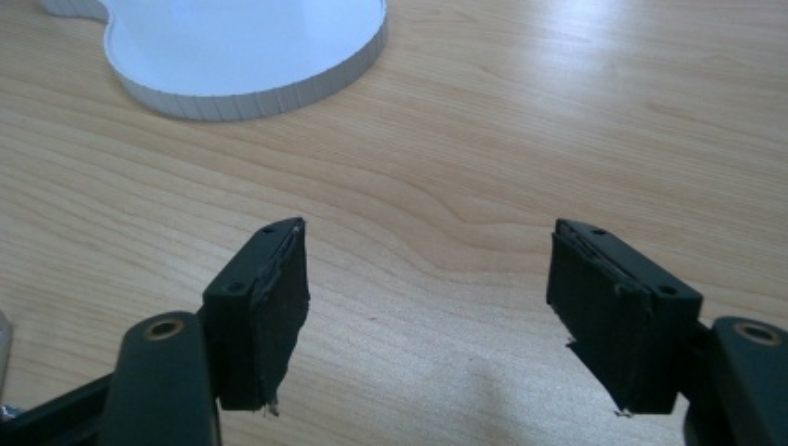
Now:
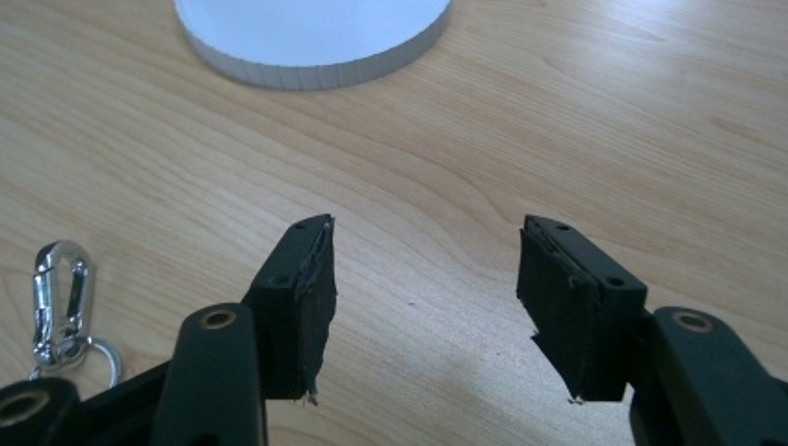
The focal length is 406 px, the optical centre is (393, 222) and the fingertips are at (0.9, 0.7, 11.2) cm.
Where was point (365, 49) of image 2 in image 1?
[302, 72]
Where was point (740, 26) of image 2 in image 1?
[656, 24]
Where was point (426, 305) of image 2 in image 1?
[388, 318]
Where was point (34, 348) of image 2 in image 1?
out of view
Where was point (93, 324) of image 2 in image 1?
[8, 391]
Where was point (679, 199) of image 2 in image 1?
[629, 180]
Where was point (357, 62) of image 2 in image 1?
[295, 85]
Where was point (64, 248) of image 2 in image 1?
out of view
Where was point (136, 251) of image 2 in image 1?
[62, 303]
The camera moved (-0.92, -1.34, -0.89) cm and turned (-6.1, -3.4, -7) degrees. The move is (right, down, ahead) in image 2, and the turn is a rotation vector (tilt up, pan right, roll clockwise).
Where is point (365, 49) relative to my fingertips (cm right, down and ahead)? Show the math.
Match in image 1: (302, 72)
Lens distortion: small
Without the rotation = (302, 72) rotated by (6.1, 3.4, 7) degrees = (345, 14)
Parallax in y = 14 - 49 = -35 px
Pixels from centre = 14 - 222 = -208 px
Depth = (focal length * move down - pixels from centre * move ahead) / parallax = (406 * (-1.34) - (-208) * (-0.89)) / (-35) = (-544.04 - 185.12) / (-35) = -729.16 / (-35) = 20.8 cm
Right of the camera = (x - centre x) * depth / focal length = (365 - 393) * 20.8 / 406 = -1.4 cm
Down from the camera = (y - centre y) * depth / focal length = (49 - 222) * 20.8 / 406 = -8.9 cm
Offset = (right, down, depth) - fingertips = (-1.4, -8.9, 20.8) - (0.9, 0.7, 11.2) = (-2.3, -9.6, 9.6) cm
Between the fingers? no
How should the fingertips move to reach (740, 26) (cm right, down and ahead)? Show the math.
Match in image 1: (656, 24)
Lens distortion: small
Without the rotation = (656, 24) rotated by (6.1, 3.4, 7) degrees = (736, -4)
Parallax in y = -4 - 26 = -30 px
Pixels from centre = -4 - 222 = -226 px
Depth = (focal length * move down - pixels from centre * move ahead) / parallax = (406 * (-1.34) - (-226) * (-0.89)) / (-30) = (-544.04 - 201.14) / (-30) = -745.18 / (-30) = 24.8 cm
Right of the camera: about 21.4 cm
Down from the camera: about -12.1 cm
Offset = (right, down, depth) - fingertips = (21.4, -12.1, 24.8) - (0.9, 0.7, 11.2) = (20.5, -12.8, 13.6) cm
Between the fingers? no
